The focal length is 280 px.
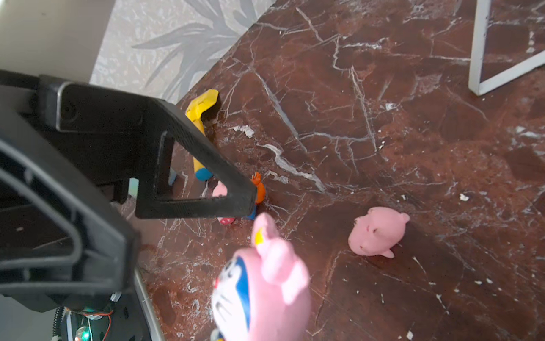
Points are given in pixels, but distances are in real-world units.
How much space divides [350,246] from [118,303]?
283 millimetres

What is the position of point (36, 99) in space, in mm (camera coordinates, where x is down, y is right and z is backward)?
(-29, -100, -110)

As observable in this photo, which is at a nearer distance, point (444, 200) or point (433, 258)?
point (433, 258)

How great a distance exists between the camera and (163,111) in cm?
15.1

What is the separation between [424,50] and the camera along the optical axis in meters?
0.372

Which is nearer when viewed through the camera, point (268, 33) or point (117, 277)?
point (117, 277)

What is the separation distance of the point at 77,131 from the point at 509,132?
1.070ft

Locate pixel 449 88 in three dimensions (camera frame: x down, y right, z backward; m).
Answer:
(-0.076, 0.175, -0.327)

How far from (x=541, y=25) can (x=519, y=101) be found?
91 millimetres

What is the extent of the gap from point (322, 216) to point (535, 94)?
20.3 cm

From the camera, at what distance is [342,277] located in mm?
257

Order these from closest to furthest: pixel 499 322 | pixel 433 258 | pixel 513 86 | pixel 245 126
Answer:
pixel 499 322, pixel 433 258, pixel 513 86, pixel 245 126

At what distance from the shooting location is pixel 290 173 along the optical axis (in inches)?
13.70

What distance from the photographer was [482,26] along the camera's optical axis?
25.8 centimetres

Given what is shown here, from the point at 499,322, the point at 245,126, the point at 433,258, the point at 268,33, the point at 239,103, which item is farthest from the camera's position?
the point at 268,33

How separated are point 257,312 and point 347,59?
1.320 ft

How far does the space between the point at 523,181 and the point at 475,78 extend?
9.8 centimetres

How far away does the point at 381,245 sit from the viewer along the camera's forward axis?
9.37 inches

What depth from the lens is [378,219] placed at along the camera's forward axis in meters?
0.237

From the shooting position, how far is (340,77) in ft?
1.332

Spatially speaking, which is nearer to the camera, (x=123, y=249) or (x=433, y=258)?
(x=123, y=249)

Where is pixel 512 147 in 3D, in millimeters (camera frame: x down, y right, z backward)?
(-16, 193, -269)

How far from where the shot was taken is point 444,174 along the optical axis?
277 mm
